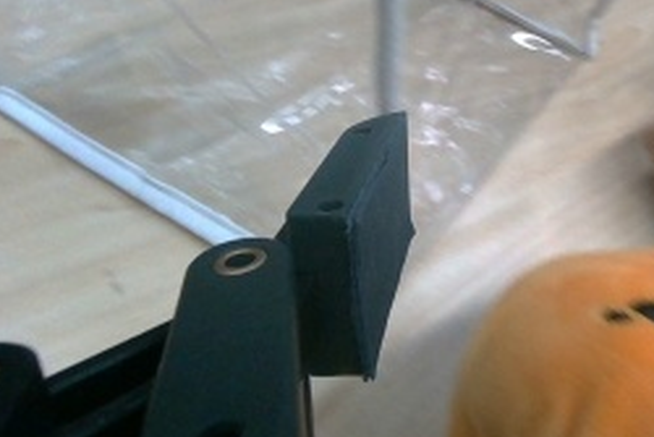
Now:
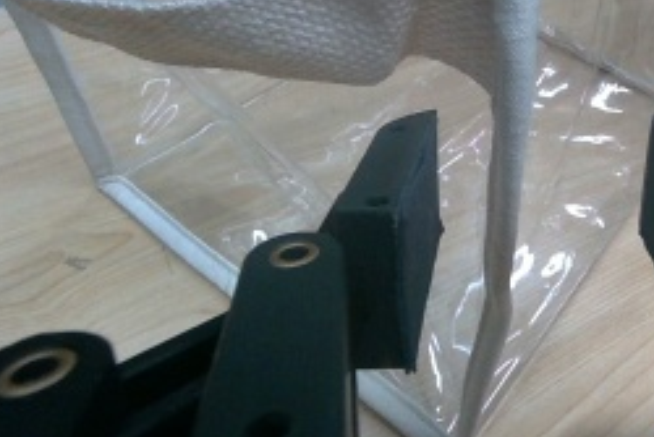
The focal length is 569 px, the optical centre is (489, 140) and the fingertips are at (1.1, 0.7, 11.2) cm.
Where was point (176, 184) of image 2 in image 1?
[70, 96]
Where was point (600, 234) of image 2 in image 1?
[496, 146]
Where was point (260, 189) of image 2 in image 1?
[162, 103]
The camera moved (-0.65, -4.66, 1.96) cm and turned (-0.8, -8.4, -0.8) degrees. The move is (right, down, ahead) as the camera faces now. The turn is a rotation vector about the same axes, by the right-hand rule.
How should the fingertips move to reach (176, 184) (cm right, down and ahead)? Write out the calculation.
Same point in image 1: (70, 96)
Lens distortion: small
Without the rotation = (70, 96) rotated by (0.8, 8.4, 0.8) degrees = (187, 87)
Parallax in y = 87 - 184 = -97 px
Pixels from centre = 87 - 140 = -53 px
Depth = (focal length * move down - pixels from centre * move ahead) / parallax = (569 * (-4.66) - (-53) * 1.96) / (-97) = (-2651.54 - (-103.88)) / (-97) = -2547.66 / (-97) = 26.3 cm
Right of the camera = (x - centre x) * depth / focal length = (176 - 489) * 26.3 / 569 = -14.5 cm
Down from the camera = (y - centre y) * depth / focal length = (184 - 140) * 26.3 / 569 = 2.0 cm
Offset = (right, down, depth) - fingertips = (-14.5, 2.0, 26.3) - (1.1, 0.7, 11.2) = (-15.6, 1.3, 15.1) cm
Between the fingers? no
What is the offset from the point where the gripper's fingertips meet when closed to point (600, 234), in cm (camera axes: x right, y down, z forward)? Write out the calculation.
Same point in image 1: (496, 146)
Lens distortion: small
Without the rotation = (496, 146) rotated by (0.8, 8.4, 0.8) degrees = (580, 139)
Parallax in y = 139 - 234 = -95 px
Pixels from centre = 139 - 140 = -1 px
Depth = (focal length * move down - pixels from centre * move ahead) / parallax = (569 * (-4.66) - (-1) * 1.96) / (-95) = (-2651.54 - (-1.96)) / (-95) = -2649.58 / (-95) = 27.9 cm
Right of the camera = (x - centre x) * depth / focal length = (600 - 489) * 27.9 / 569 = 5.4 cm
Down from the camera = (y - centre y) * depth / focal length = (234 - 140) * 27.9 / 569 = 4.6 cm
Offset = (right, down, depth) - fingertips = (5.4, 4.6, 27.9) - (1.1, 0.7, 11.2) = (4.3, 3.9, 16.7) cm
Between the fingers? no
